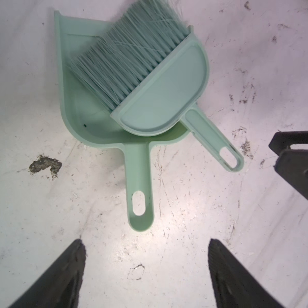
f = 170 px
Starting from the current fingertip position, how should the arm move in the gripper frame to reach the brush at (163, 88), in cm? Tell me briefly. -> You'd move 1.8 centimetres to the right, 6.1 centimetres up and 13.2 centimetres forward.
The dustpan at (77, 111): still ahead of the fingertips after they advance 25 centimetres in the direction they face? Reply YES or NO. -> NO
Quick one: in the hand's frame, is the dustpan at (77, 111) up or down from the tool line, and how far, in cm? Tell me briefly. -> 3.9 centimetres up in the tool frame.
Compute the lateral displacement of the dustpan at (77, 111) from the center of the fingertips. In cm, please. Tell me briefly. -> Around 7.5 centimetres to the left.
